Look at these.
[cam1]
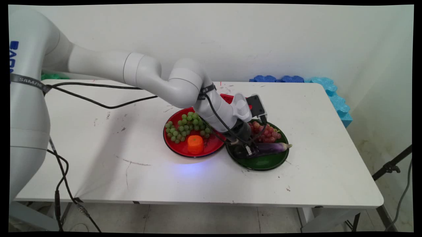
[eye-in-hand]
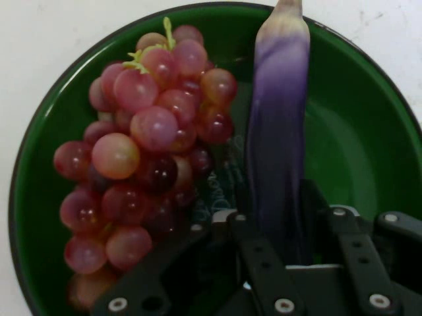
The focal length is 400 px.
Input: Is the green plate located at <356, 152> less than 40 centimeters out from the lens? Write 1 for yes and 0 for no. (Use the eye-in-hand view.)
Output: 1
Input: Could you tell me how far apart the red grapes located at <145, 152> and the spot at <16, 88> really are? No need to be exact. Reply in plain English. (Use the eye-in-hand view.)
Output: Straight line: 14 centimeters.
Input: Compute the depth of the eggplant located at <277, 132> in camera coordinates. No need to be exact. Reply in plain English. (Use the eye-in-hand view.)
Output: It's about 19 centimeters away.
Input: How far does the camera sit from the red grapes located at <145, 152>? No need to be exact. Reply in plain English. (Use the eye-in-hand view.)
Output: Roughly 18 centimeters from the viewpoint.
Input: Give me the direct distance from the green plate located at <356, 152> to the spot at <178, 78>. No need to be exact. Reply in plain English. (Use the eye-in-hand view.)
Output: approx 11 centimeters
